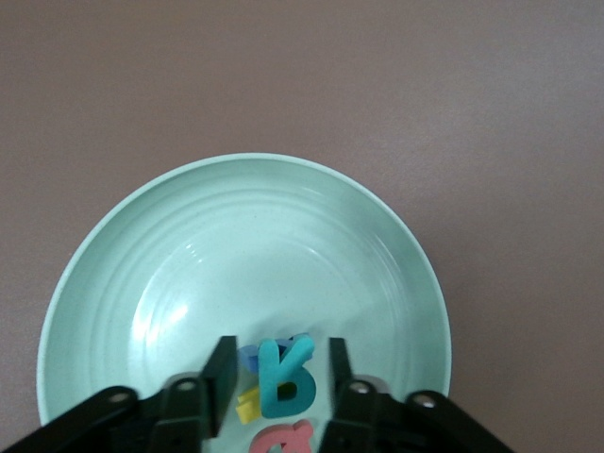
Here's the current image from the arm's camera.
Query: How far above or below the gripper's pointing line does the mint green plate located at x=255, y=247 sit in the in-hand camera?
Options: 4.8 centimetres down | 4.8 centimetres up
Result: 4.8 centimetres up
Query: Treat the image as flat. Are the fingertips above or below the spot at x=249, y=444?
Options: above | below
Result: above
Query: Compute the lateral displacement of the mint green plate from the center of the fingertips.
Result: 1.8 centimetres to the left
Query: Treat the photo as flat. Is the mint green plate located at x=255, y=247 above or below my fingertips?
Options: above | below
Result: above
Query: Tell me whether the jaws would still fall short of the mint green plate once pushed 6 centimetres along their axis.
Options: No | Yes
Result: No
